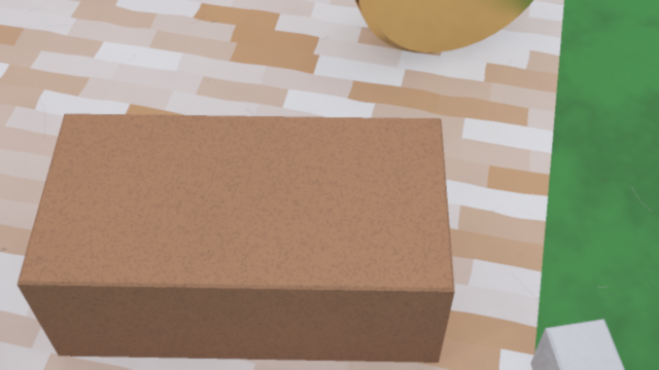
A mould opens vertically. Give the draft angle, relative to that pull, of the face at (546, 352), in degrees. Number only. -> 0
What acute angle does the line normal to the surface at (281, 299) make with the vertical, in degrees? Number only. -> 90
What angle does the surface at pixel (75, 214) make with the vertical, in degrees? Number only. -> 90
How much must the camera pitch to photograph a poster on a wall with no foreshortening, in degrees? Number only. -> 53
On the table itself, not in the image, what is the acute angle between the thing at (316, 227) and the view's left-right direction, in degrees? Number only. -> 1
